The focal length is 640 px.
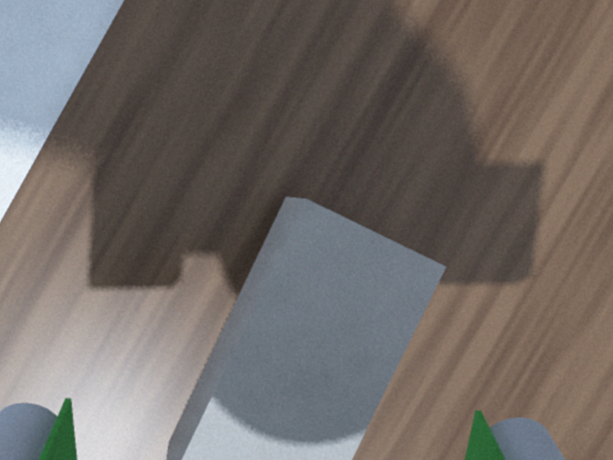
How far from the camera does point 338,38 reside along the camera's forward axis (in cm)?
18.6

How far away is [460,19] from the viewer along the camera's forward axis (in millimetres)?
191

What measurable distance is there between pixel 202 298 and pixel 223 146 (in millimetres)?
45

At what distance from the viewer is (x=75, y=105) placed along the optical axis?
175mm

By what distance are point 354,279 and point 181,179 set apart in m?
0.061

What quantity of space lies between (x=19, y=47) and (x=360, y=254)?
0.111 metres

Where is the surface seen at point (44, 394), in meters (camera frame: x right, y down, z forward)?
(-0.076, 0.048, 0.178)

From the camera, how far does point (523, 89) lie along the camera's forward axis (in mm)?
196

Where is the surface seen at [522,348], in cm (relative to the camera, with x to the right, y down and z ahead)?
(6.6, 3.6, 20.1)

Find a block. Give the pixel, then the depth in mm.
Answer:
[297,369], 151 mm

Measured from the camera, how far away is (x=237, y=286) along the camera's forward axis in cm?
18.6

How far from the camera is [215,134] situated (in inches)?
7.15

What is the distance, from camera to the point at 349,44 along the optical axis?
186 mm

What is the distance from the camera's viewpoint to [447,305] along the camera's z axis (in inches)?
7.73
